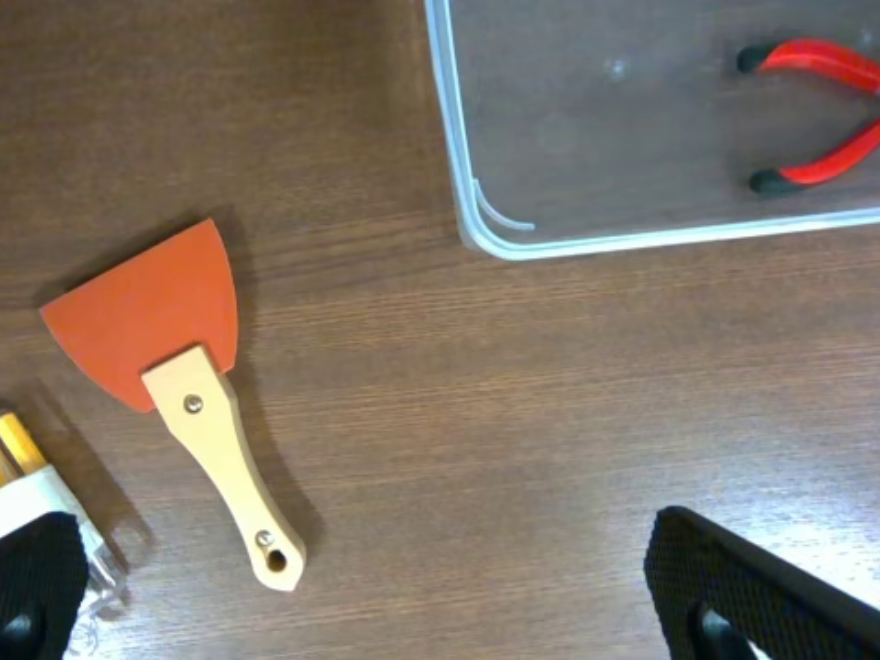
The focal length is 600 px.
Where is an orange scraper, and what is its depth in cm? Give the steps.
Pixel: (142, 327)
Edges: (125, 263), (294, 584)
Span in the image = √((294 − 125)² + (584 − 263)²) = 363 px
Actual span ≈ 17.9 cm
Depth = focal length × actual span / span in the image = 600 × 17.9 / 363 = 29.6 cm
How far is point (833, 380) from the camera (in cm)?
29.5
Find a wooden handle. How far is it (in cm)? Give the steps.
Pixel: (191, 391)
Edges: (173, 358), (289, 589)
Span in the image = √((289 − 173)² + (589 − 358)²) = 258 px
Actual span ≈ 12.8 cm
Depth = focal length × actual span / span in the image = 600 × 12.8 / 258 = 29.8 cm
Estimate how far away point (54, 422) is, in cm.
31.1
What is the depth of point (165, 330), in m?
0.292
